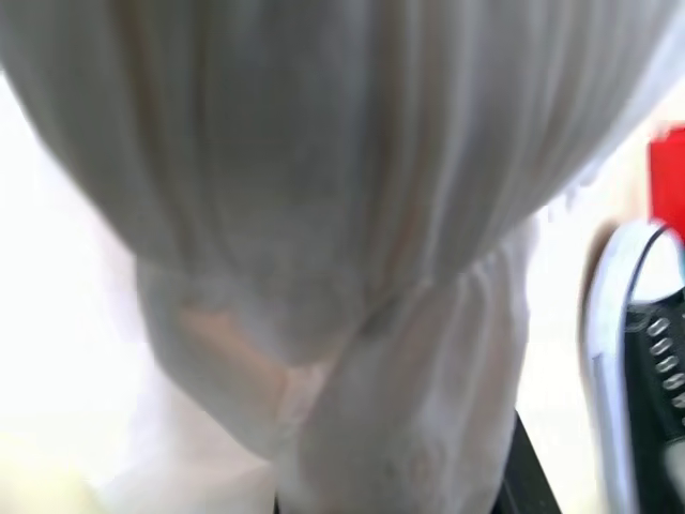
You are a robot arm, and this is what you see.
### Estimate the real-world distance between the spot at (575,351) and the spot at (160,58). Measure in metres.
0.327

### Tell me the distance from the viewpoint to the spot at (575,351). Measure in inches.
12.3

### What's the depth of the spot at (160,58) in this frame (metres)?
0.099

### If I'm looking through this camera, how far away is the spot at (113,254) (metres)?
0.146

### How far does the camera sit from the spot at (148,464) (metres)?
0.156

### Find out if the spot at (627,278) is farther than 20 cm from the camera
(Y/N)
Y

